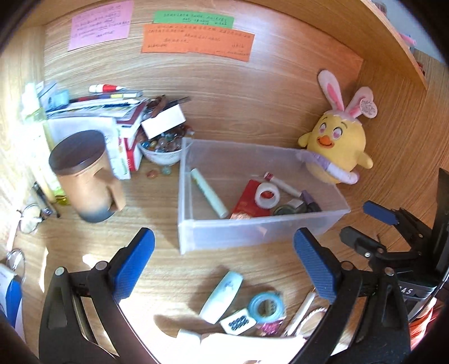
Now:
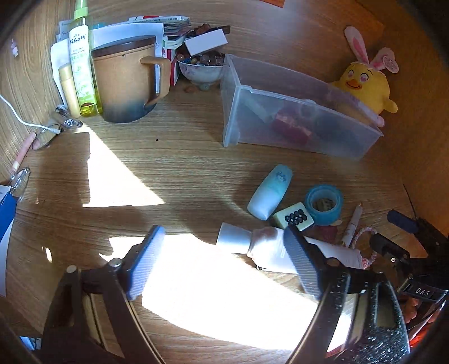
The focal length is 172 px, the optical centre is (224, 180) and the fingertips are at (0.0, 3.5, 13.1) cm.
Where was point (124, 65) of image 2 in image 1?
[80, 183]
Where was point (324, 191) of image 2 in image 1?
[265, 299]
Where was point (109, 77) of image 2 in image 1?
[71, 191]
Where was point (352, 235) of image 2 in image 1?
[298, 322]
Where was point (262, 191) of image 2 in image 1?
[211, 303]
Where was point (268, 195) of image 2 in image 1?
[215, 306]
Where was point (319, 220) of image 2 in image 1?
[261, 322]
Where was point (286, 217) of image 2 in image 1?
[230, 323]
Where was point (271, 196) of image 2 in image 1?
[218, 306]
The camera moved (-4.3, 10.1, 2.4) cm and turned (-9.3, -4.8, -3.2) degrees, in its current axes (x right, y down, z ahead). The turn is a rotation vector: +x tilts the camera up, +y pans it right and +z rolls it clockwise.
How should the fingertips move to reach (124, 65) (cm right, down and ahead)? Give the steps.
Same point in image 1: (80, 183)
Lens distortion: too large to triangulate
Depth by eye ≈ 13.9 cm
Right of the camera ≈ -11.5 cm
Down from the camera ≈ -13.2 cm
From the fingertips = (right, down, depth) - fingertips = (-11.5, -13.2, 13.9) - (0.0, 3.5, 13.1) = (-11.5, -16.7, 0.8) cm
Would the fingertips close on that exact spot? no
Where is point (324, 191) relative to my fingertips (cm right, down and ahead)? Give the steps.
Same point in image 1: (265, 299)
Lens distortion: too large to triangulate
Depth by eye ≈ 15.2 cm
Right of the camera ≈ 10.0 cm
Down from the camera ≈ 1.1 cm
From the fingertips = (right, down, depth) - fingertips = (10.0, 1.1, 15.2) - (0.0, 3.5, 13.1) = (10.0, -2.4, 2.1) cm
Would the fingertips close on that exact spot? no
